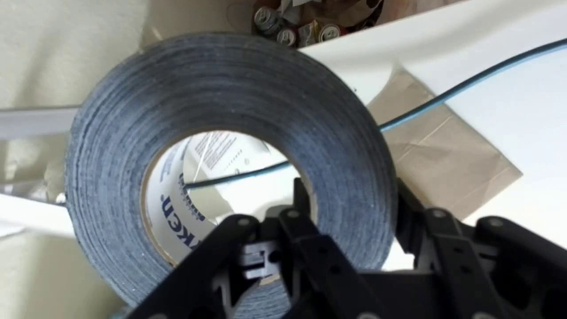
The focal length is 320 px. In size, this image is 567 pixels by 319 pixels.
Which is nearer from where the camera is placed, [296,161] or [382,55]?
[296,161]

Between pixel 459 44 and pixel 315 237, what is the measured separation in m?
0.32

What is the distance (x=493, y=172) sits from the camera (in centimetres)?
32.9

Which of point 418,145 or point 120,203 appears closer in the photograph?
point 120,203

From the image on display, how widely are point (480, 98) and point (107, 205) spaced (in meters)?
0.34

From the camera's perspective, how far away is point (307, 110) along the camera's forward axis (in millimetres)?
132

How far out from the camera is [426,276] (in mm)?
94

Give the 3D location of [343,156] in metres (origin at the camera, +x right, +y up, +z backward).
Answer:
(0.024, 0.002, -0.138)

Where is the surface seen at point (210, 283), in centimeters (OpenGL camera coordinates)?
(-2.1, -3.4, -8.9)

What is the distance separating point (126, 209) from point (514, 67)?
0.35 m

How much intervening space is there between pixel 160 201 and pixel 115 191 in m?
0.02

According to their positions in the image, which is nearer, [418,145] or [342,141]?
[342,141]

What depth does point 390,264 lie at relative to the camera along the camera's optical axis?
35.5 centimetres

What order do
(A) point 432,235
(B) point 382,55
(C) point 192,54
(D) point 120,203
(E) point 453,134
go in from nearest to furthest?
1. (A) point 432,235
2. (C) point 192,54
3. (D) point 120,203
4. (E) point 453,134
5. (B) point 382,55

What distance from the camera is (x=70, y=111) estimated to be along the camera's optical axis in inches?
11.90

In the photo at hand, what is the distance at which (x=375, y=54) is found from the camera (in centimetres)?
37.7

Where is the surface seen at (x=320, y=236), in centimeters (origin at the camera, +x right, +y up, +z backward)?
(1.1, -2.4, -10.3)

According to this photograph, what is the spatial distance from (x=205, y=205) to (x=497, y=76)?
0.40m

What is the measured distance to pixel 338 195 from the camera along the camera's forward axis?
14.3 centimetres

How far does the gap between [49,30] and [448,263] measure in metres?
0.67

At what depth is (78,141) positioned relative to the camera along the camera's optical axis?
13.9cm

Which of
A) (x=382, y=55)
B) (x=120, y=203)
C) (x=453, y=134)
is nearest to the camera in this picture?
(x=120, y=203)

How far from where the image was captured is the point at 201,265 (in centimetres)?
9.5
